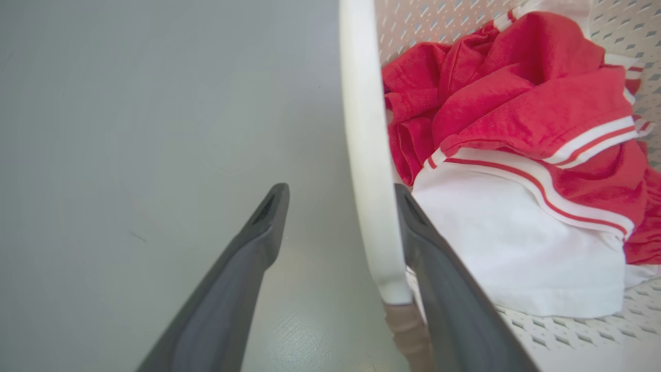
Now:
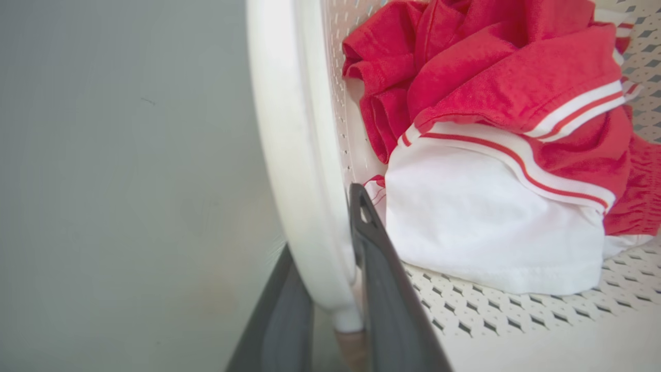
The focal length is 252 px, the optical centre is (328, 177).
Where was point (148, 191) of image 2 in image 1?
[181, 201]
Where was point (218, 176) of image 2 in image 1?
[248, 191]
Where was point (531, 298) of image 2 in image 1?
[554, 321]
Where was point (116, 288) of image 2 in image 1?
[137, 294]
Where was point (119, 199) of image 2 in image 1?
[153, 206]
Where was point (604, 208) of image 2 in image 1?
[623, 235]
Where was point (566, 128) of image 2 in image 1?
[583, 155]
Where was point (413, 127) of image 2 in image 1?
[439, 151]
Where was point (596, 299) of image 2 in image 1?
[620, 325]
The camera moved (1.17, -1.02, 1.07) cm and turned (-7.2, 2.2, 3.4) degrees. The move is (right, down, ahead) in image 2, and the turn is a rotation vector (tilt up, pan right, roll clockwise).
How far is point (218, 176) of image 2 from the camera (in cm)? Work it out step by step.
In image 1: (248, 191)
Lens distortion: small
With the camera's turn undone = (248, 191) rotated by (7.2, -2.2, -3.4) degrees = (237, 164)
Parallax in x = 237 - 218 = 19 px
Pixels from centre = 237 - 328 = -91 px
Depth = (focal length * move right - pixels from centre * move ahead) / parallax = (252 * 1.17 - (-91) * 1.07) / 19 = (294.84 - (-97.37)) / 19 = 392.21 / 19 = 20.6 cm
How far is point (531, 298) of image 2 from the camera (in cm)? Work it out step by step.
In image 1: (554, 321)
Lens distortion: too large to triangulate
Depth: about 12.2 cm
